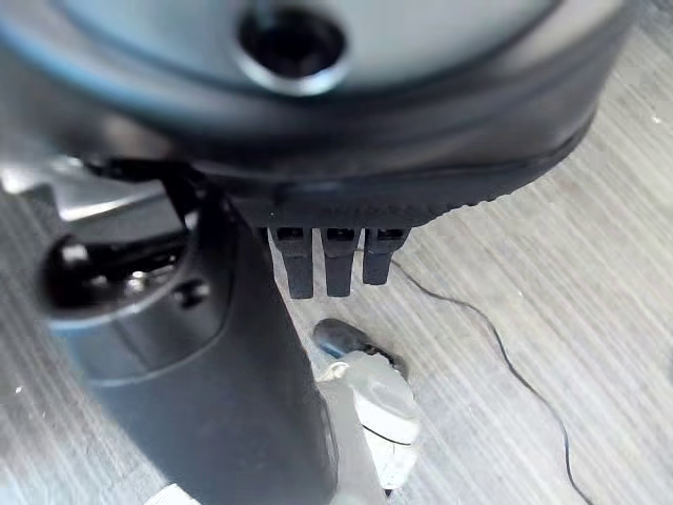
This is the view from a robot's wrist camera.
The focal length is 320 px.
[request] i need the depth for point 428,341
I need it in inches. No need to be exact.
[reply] 23 inches
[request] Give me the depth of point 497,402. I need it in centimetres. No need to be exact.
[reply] 58 centimetres
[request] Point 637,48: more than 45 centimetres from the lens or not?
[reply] yes
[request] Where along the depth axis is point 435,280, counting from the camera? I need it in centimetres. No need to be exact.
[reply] 61 centimetres
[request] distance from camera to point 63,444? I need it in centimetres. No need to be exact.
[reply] 55 centimetres
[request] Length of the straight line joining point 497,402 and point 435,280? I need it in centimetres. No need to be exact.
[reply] 24 centimetres
